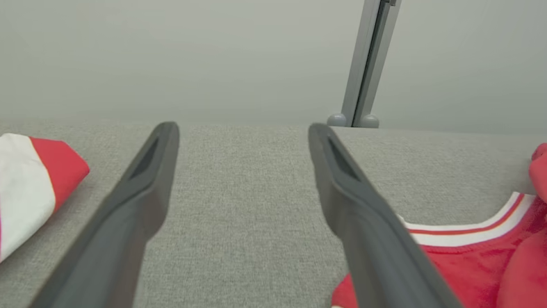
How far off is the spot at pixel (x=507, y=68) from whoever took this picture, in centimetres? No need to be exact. 68 cm.
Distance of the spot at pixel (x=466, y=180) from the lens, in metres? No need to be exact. 0.34 m.
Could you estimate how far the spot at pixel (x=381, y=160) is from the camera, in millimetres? 361 mm.
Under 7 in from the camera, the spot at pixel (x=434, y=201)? Nope.
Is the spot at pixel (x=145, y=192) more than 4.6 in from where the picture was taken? Nope.
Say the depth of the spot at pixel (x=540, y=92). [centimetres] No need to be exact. 71 cm.
